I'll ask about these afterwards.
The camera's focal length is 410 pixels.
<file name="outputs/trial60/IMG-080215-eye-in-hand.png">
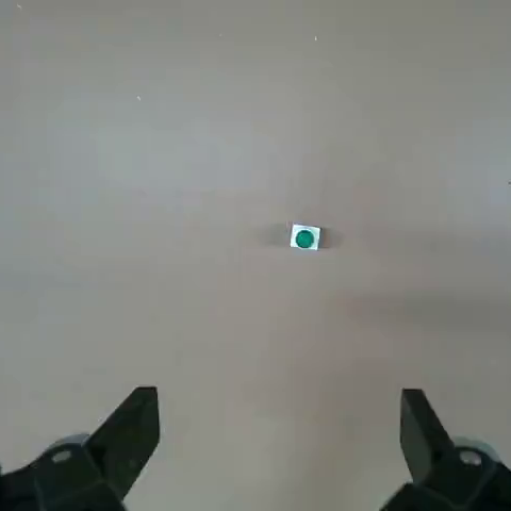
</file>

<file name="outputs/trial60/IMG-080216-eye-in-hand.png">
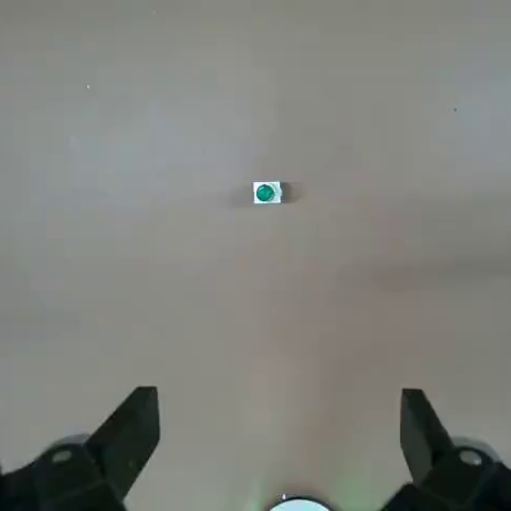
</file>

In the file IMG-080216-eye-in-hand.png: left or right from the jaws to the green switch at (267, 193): left
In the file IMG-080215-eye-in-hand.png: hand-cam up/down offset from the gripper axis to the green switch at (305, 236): 1.3 inches up
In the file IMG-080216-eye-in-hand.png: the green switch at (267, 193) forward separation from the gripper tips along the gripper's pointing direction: 16.8 inches
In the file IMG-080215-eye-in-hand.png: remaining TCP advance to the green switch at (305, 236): 15.3 inches
